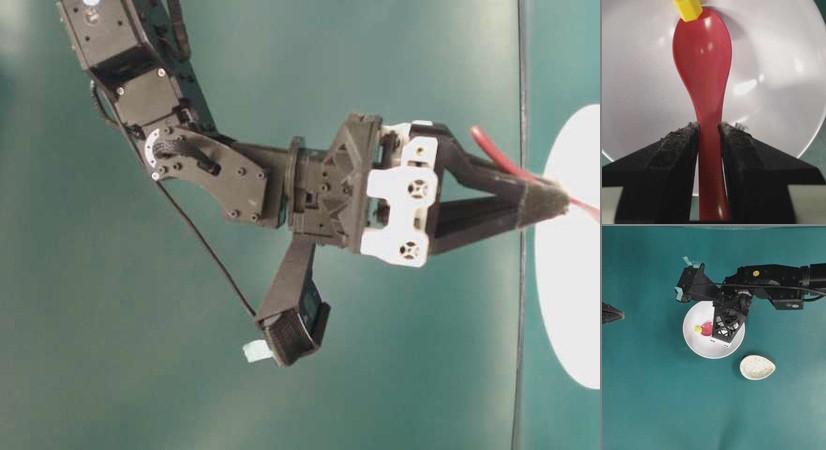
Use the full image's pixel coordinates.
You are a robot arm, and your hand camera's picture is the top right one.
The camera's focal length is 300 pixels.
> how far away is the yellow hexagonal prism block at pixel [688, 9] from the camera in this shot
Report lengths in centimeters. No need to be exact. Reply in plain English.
The yellow hexagonal prism block at pixel [688, 9] appears at a camera distance of 18 cm.
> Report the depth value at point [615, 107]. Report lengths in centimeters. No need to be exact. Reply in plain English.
Seen from the camera, point [615, 107] lies at a depth of 23 cm.
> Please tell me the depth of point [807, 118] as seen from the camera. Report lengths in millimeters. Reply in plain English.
Point [807, 118] lies at roughly 204 mm from the camera.
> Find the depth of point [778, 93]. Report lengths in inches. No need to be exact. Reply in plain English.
The camera sees point [778, 93] at a depth of 9 in.
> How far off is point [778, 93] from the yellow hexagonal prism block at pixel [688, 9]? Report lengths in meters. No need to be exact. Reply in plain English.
distance from the yellow hexagonal prism block at pixel [688, 9] to point [778, 93] is roughly 0.09 m
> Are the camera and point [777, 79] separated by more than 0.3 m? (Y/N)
N
